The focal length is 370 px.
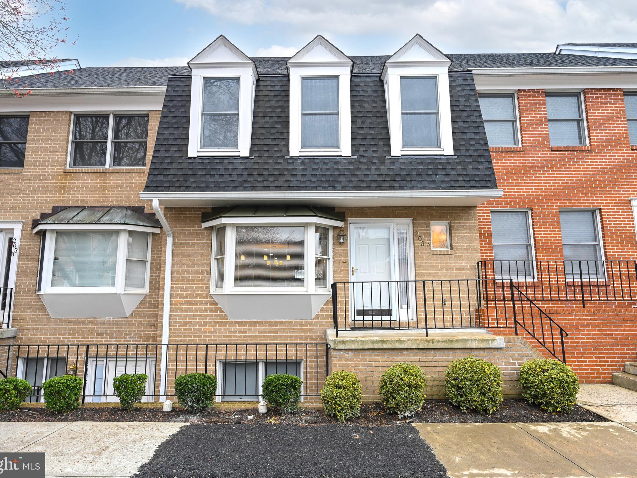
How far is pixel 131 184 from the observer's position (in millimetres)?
8707

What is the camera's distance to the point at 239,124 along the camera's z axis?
25.8 feet

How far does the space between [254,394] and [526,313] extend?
5775 millimetres

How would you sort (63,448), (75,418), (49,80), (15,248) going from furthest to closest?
1. (49,80)
2. (15,248)
3. (75,418)
4. (63,448)

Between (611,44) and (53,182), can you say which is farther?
(611,44)

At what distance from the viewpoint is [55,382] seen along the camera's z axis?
576cm

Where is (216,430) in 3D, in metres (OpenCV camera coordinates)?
(-1.37, 2.59, 5.01)

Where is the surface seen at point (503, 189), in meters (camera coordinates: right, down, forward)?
(4.37, -1.18, 8.65)

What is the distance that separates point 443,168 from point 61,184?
8.60m

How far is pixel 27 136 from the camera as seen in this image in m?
9.02

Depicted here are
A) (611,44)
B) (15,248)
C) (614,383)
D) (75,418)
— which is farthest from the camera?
(611,44)

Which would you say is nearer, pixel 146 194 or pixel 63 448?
pixel 63 448

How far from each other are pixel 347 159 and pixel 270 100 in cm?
229

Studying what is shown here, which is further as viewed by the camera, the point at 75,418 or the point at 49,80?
the point at 49,80

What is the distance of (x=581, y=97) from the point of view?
9.10 meters

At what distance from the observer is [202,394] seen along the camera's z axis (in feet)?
19.1

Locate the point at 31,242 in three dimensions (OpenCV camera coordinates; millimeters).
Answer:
(-6449, 85, 8437)

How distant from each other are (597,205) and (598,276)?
1.64 metres

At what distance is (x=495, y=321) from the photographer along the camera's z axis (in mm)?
7092

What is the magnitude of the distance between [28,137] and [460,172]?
9938 mm

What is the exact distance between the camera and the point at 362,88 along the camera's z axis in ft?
27.3

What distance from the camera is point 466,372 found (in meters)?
5.50

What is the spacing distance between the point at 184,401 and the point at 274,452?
220 cm
